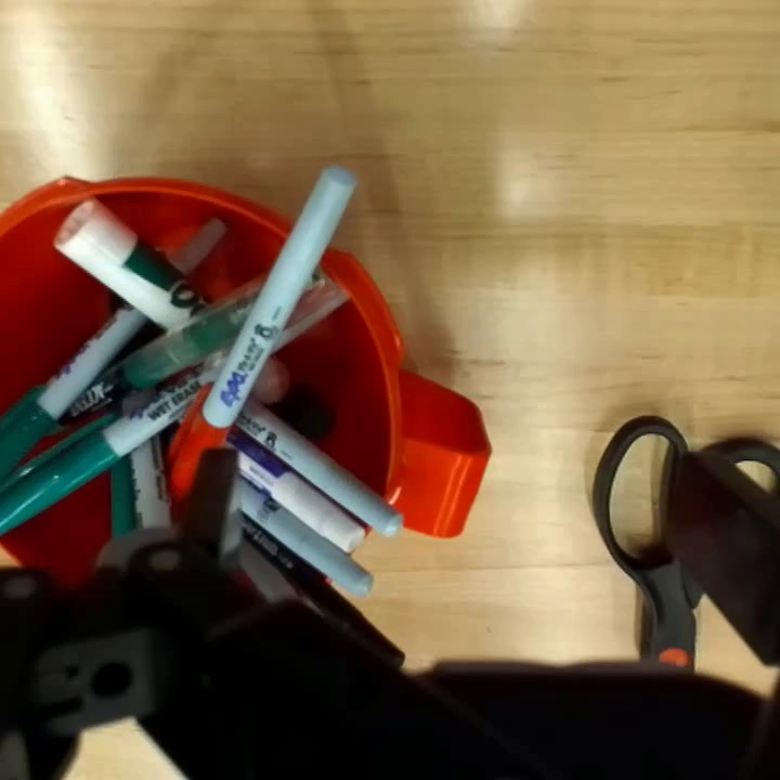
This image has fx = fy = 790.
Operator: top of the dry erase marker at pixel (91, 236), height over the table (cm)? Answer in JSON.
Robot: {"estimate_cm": 6.7}
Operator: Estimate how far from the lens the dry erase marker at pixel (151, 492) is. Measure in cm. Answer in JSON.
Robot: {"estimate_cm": 24.1}
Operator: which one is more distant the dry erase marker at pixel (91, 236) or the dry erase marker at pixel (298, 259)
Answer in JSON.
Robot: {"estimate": "dry erase marker at pixel (91, 236)"}
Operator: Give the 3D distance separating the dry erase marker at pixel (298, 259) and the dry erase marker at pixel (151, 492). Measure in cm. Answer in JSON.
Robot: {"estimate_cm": 9.5}
